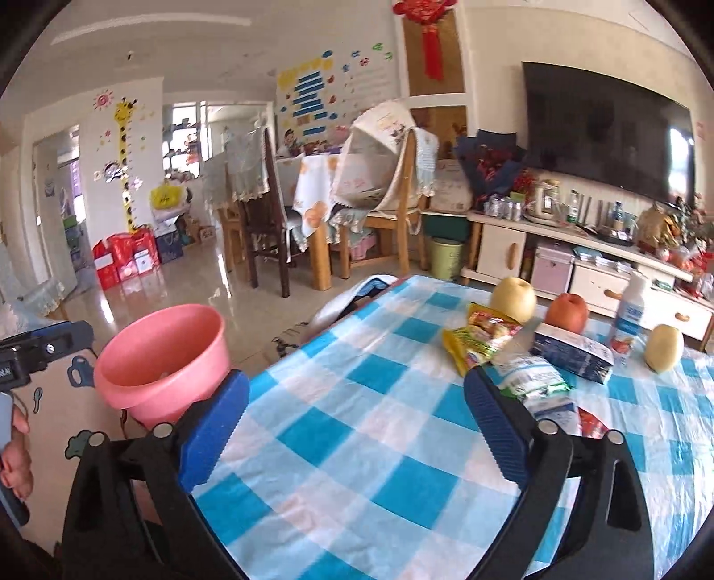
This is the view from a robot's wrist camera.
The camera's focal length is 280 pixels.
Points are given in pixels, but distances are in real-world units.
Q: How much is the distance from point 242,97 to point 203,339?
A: Straight line: 4.69 meters.
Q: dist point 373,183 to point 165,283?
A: Looks like 1.93 meters.
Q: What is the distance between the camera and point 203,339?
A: Roughly 0.39 meters from the viewpoint.
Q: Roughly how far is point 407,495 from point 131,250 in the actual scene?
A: Roughly 3.11 meters.
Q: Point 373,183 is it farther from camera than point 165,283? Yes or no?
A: No
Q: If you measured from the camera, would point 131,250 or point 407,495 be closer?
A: Point 407,495, I think.
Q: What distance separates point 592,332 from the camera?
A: Its depth is about 0.35 meters.
